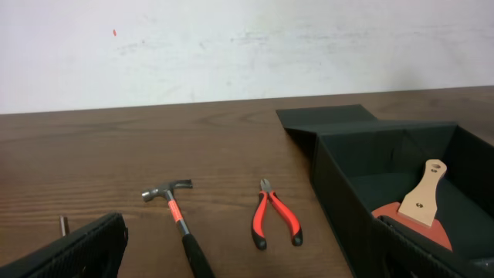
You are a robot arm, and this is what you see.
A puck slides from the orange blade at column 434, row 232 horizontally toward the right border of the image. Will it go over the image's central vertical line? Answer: no
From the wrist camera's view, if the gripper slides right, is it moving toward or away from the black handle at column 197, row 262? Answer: away from
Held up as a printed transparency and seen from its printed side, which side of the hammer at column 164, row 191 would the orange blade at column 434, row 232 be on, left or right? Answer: right
